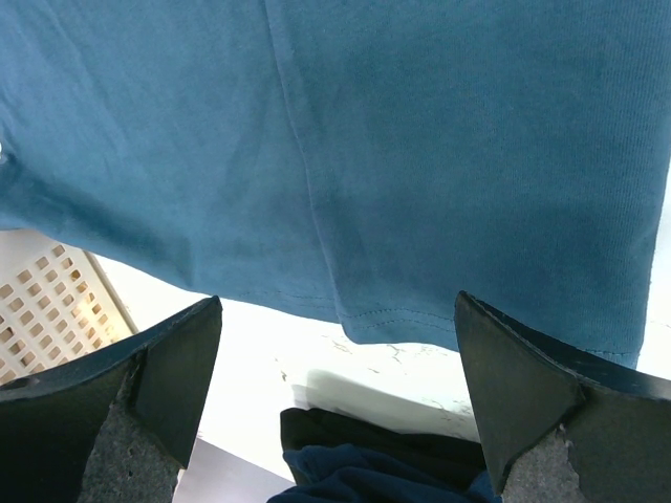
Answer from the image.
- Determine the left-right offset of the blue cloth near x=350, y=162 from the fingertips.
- right by 0.5 cm
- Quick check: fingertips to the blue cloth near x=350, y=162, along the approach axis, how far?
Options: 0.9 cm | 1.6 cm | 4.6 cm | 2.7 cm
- 4.6 cm
